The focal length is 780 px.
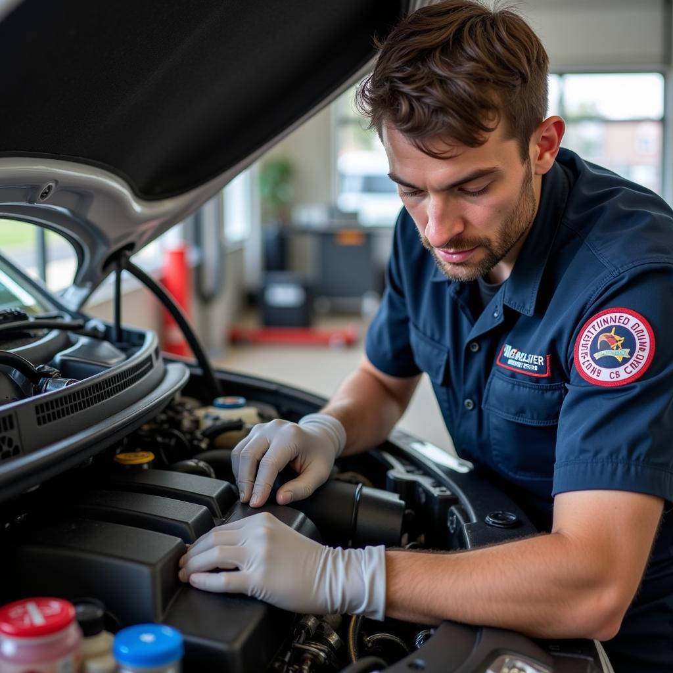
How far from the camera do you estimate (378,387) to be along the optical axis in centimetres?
165

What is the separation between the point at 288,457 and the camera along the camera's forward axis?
1.21 m

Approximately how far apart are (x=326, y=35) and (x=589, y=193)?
0.51m

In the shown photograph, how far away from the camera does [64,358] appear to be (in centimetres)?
123

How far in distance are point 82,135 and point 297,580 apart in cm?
70

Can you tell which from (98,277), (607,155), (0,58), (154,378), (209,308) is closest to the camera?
(0,58)

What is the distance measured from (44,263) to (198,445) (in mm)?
2236

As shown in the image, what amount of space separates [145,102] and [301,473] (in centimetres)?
61

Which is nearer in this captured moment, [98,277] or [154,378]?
[154,378]

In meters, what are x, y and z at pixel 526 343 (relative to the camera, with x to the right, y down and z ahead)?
(0.30, 0.01, 1.25)

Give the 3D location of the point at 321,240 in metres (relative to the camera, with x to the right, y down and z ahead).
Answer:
(-0.14, -0.89, 7.31)

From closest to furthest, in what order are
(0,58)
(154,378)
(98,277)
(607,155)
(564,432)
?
(0,58) < (564,432) < (154,378) < (98,277) < (607,155)

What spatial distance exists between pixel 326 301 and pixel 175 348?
2.80 m

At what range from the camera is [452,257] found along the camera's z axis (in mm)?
1208

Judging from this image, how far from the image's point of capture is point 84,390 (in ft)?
3.37

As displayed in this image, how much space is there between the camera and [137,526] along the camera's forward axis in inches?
37.6

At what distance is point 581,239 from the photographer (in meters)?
1.21

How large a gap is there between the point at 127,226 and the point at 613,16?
26.1 feet

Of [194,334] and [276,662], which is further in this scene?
[194,334]

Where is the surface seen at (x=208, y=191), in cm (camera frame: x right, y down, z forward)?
(-26, -30, 160)

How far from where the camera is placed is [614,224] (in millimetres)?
1184

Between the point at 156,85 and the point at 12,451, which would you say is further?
the point at 156,85

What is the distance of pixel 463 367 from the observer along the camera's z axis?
1.42 m
